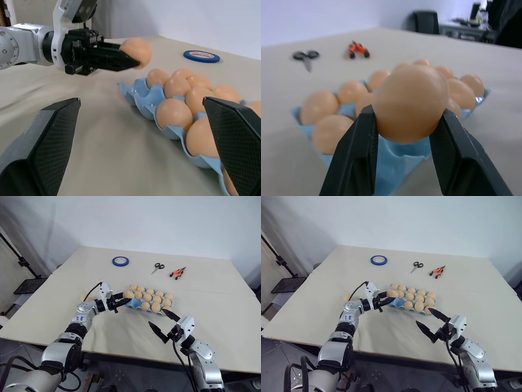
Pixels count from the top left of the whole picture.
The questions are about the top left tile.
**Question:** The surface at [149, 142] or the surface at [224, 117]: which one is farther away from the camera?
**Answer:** The surface at [149, 142]

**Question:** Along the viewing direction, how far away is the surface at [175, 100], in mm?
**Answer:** Approx. 219 mm

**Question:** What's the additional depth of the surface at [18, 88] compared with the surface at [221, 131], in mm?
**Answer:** Approx. 245 mm

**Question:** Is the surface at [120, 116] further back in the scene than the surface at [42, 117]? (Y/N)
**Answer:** Y

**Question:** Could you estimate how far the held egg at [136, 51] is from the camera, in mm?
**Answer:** Approx. 233 mm

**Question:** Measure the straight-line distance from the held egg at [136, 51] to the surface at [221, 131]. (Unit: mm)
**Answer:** Approx. 170 mm

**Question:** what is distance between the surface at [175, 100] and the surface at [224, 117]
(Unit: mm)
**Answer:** Approx. 137 mm

